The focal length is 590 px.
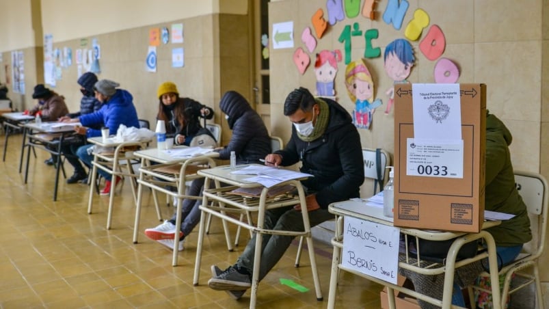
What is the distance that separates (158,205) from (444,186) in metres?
3.76

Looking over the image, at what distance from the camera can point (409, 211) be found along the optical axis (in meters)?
2.05

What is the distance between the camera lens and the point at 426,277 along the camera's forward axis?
2.31m

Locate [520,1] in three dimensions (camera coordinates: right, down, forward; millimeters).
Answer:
(1180, -733, 2809)

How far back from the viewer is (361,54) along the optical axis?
12.4ft

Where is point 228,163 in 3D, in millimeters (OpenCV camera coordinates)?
(-423, 84, 5332)

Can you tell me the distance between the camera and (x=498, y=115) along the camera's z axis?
296 centimetres

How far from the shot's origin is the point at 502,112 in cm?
295

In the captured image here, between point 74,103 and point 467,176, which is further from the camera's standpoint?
point 74,103

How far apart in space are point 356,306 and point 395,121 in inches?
57.1

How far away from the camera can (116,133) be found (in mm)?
5703

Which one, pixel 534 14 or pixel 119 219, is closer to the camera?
pixel 534 14

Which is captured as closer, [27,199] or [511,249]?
[511,249]

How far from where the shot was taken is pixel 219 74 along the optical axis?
18.1 feet

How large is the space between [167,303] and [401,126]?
183 centimetres

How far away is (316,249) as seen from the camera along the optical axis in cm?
409

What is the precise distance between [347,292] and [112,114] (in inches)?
130

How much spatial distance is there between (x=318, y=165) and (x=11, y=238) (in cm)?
265

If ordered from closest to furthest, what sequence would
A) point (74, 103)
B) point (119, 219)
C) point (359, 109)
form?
point (359, 109) < point (119, 219) < point (74, 103)

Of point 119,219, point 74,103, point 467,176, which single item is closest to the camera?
point 467,176

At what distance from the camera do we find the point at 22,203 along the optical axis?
5.74m

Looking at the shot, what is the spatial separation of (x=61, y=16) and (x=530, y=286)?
9054 mm

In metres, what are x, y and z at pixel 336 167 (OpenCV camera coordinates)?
(0.35, 0.07, 3.35)
